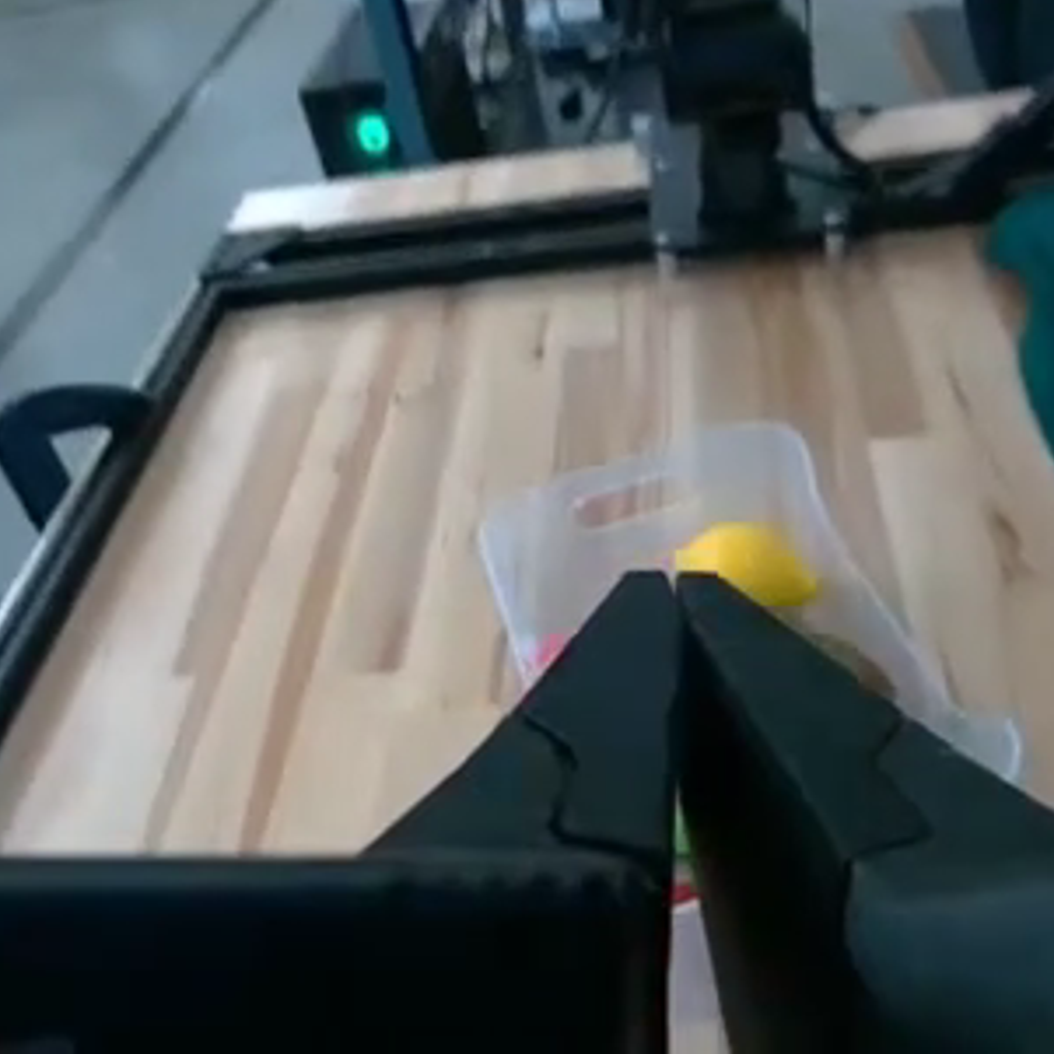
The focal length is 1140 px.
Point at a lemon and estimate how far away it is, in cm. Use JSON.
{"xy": [737, 541], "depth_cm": 47.6}
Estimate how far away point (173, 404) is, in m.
0.691
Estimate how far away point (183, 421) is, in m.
0.680
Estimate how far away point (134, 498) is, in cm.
62.8
